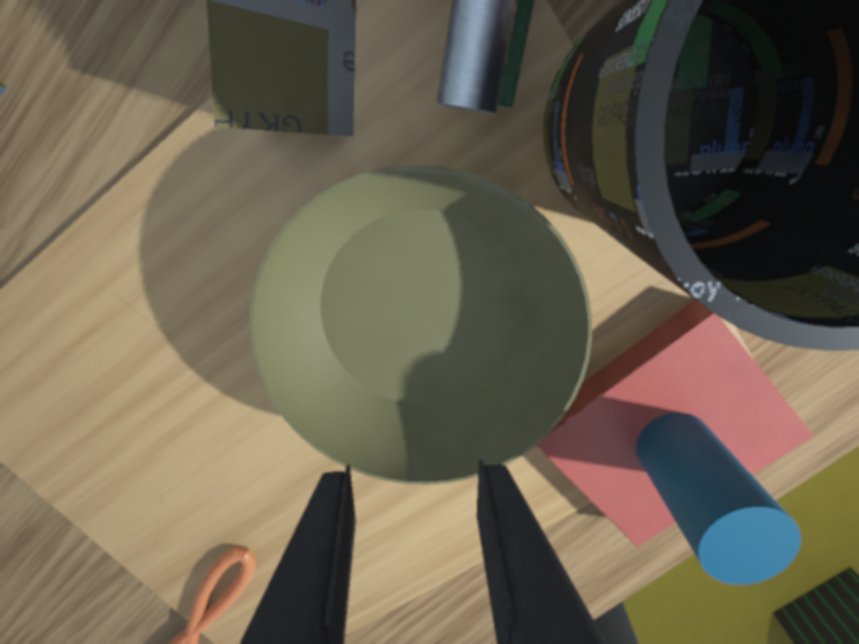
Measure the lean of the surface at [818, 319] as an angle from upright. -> 2 deg
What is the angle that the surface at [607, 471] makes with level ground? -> 0 deg
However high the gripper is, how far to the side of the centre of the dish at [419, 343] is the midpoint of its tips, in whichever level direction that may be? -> 3 millimeters
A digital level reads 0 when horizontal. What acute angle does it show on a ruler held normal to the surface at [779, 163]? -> 2 deg
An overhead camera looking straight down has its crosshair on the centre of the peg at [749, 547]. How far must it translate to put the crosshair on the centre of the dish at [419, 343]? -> 121 millimeters
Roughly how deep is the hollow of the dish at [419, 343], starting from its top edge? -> 32 millimeters
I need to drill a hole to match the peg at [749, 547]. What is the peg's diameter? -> 32 millimeters
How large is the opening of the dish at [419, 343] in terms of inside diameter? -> 121 millimeters
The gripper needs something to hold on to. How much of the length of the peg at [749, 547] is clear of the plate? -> 58 millimeters
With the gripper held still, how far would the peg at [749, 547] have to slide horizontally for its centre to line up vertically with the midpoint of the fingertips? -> 117 millimeters
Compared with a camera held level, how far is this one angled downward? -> 70 deg
